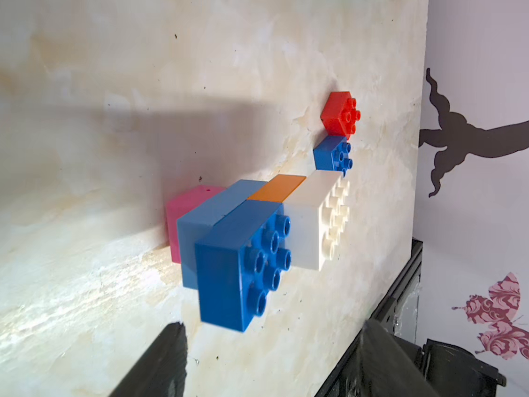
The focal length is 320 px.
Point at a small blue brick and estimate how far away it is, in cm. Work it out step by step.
Location: (332, 154)
Endpoints: (313, 150), (349, 156)
Size in the image = √((349 − 313)² + (156 − 150)²) = 36 px
Actual size ≈ 3.3 cm
Depth = focal length × actual size / size in the image = 320 × 3.3 / 36 = 29.3 cm
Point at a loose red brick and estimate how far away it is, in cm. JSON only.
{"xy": [340, 115], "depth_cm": 28.3}
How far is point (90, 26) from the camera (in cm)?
12.9
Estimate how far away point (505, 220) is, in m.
0.610
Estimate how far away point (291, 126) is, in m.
0.255
